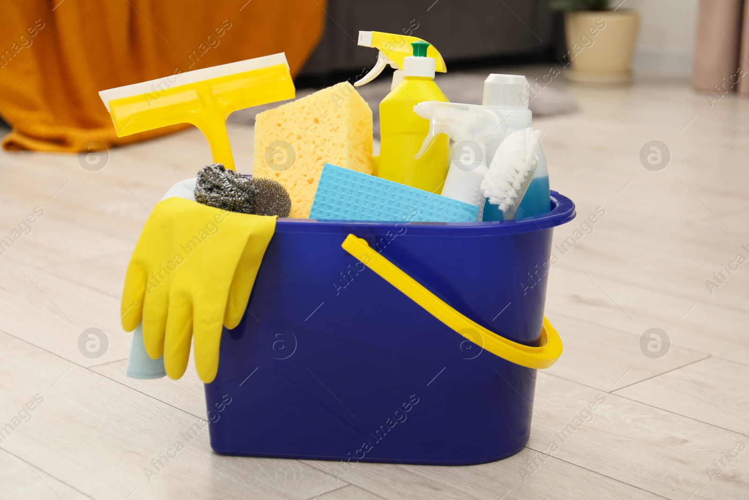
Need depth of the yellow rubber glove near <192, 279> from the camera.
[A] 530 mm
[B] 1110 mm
B
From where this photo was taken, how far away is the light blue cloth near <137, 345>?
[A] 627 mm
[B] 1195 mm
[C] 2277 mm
B
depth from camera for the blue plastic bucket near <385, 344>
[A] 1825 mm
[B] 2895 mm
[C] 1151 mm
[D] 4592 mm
C
